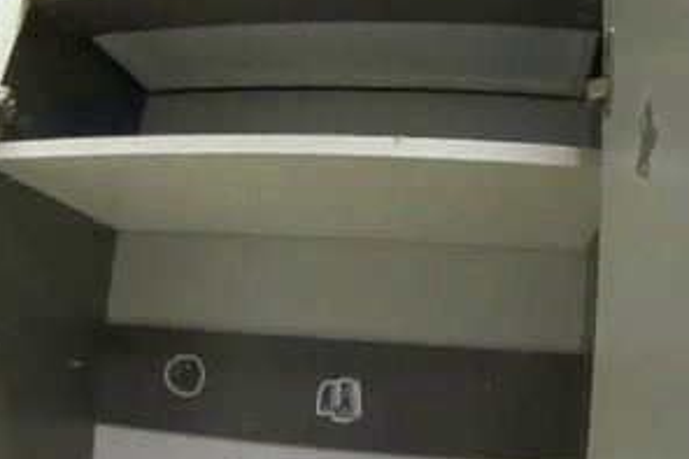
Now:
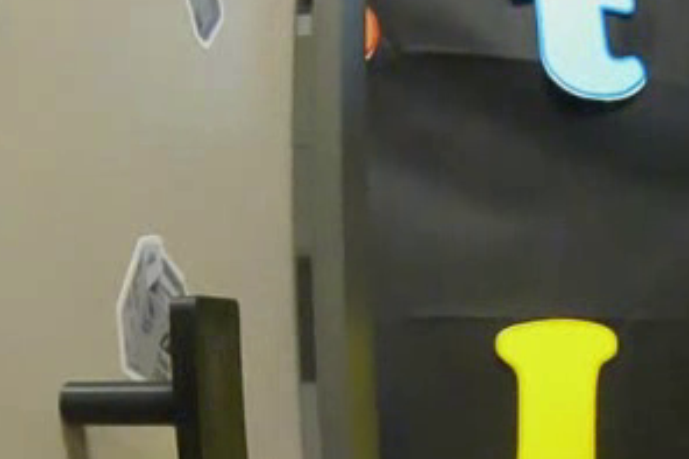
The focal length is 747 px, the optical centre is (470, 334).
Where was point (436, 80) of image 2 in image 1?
hidden
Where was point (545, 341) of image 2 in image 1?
out of view
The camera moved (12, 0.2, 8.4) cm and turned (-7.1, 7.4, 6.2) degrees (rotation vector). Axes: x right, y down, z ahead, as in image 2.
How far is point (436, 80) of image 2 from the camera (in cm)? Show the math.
Match in image 1: hidden, so can't triangulate
Depth ≈ 96.3 cm
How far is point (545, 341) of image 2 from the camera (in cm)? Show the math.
Match in image 1: out of view, so can't triangulate
Depth ≈ 98.6 cm
